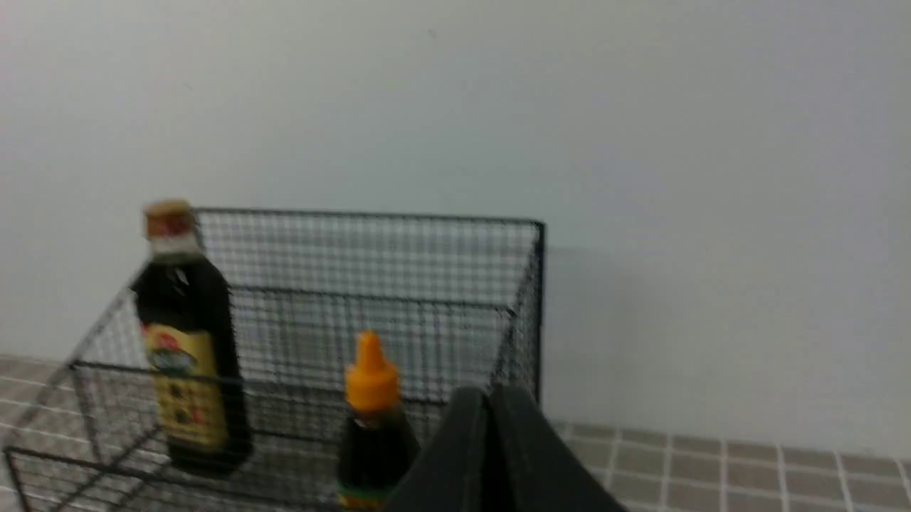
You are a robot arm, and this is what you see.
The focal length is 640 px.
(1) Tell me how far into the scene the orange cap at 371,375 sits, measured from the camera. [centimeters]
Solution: Roughly 35.0 centimeters.
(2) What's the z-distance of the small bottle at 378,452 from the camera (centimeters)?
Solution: Roughly 36.4 centimeters.
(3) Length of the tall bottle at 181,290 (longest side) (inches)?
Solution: Roughly 9.5 inches.
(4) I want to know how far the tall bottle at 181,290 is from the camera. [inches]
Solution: Roughly 19.8 inches.
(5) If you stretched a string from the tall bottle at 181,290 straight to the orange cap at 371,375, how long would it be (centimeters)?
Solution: Roughly 23.2 centimeters.
